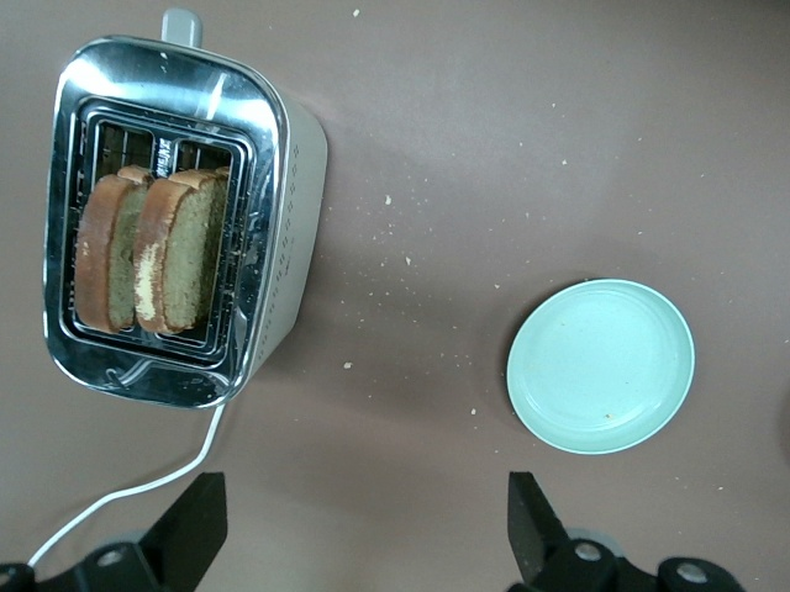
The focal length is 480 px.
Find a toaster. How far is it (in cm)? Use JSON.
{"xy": [166, 107], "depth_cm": 30.0}
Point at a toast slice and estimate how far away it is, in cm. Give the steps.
Position in the image: (179, 228)
Endpoints: (164, 332), (187, 170)
Apparent size = sqrt((187 - 164)**2 + (332 - 170)**2) = 164 px
Actual size ~ 10.3 cm
Distance from the camera = focal length * actual size / apparent size = 480 * 10.3 / 164 = 30.1 cm
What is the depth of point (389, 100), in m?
0.468
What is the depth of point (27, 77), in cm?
46.7
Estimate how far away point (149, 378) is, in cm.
34.4
